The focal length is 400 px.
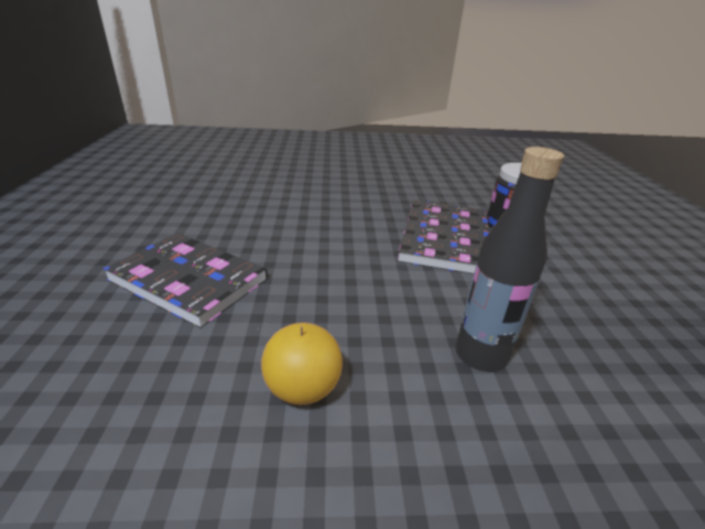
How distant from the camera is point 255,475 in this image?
1.081 feet

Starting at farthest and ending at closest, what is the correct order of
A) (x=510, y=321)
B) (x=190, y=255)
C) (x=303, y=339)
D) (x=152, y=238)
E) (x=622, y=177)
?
(x=622, y=177), (x=152, y=238), (x=190, y=255), (x=510, y=321), (x=303, y=339)

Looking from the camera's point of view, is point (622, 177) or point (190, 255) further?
point (622, 177)

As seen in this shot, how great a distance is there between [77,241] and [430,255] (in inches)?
21.16

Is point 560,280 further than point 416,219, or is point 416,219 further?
point 416,219

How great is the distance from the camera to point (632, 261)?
64.7 centimetres

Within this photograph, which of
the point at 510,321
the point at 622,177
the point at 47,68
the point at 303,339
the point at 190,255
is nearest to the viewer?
the point at 303,339

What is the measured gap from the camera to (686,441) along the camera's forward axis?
37.6cm

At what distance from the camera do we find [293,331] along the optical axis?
14.72 inches

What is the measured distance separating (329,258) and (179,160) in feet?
1.779

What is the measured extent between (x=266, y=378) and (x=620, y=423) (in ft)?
1.123

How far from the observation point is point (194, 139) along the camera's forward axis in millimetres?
1073

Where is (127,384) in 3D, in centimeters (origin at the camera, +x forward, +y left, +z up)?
(40.0, 22.4, -11.9)

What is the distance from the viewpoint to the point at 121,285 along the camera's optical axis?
0.529m

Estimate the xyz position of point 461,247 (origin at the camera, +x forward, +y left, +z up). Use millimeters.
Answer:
(624, -168, 26)

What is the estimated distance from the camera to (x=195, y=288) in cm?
50.5

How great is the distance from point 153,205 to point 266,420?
52.2 centimetres

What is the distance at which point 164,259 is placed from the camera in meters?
0.555

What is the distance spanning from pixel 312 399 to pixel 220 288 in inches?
8.42

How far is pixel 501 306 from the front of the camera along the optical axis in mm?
387

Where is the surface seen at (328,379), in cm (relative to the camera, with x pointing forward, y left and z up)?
(36.2, 2.1, -10.4)

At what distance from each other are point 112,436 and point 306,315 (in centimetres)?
22.9
